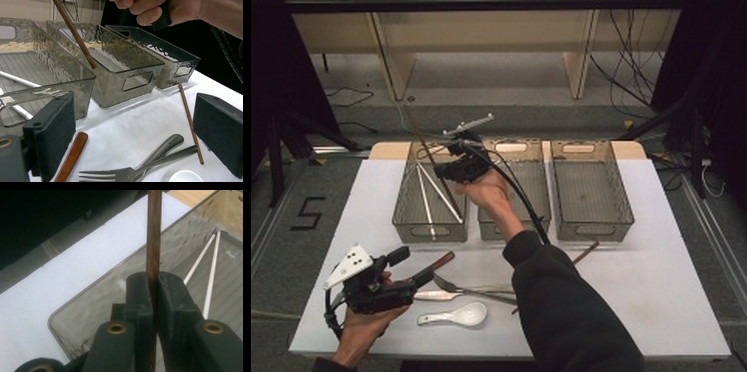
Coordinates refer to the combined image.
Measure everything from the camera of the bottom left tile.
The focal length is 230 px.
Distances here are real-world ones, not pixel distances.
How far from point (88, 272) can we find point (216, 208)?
200 mm

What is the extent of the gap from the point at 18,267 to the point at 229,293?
1285 mm

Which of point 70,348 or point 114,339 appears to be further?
point 70,348

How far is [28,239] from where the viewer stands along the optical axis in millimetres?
1206

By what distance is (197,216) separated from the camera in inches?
10.93

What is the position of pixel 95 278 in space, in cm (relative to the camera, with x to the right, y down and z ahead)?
(-3.7, -0.4, 34.4)

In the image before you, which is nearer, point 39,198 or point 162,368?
point 162,368

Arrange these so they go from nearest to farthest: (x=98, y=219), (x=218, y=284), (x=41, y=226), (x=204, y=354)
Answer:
(x=204, y=354) → (x=218, y=284) → (x=41, y=226) → (x=98, y=219)

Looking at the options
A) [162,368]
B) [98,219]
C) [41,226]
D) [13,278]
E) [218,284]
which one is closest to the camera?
[162,368]

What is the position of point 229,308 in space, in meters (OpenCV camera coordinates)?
(0.125, 0.031, 0.264)

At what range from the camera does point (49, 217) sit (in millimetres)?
1185

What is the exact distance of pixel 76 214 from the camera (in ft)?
4.164

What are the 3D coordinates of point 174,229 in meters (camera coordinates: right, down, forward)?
(0.061, -0.060, 0.266)

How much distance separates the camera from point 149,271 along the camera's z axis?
0.099m

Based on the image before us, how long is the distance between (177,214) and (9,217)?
93.0 centimetres

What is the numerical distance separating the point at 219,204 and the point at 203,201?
0.037m

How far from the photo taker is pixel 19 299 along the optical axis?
35.4 cm

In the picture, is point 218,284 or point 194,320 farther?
point 218,284

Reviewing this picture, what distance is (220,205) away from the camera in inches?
11.45

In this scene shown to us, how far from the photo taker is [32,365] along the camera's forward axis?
6.2 centimetres

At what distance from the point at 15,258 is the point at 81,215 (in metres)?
0.426

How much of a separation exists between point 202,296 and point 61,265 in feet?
0.723

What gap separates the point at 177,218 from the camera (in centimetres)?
37.4
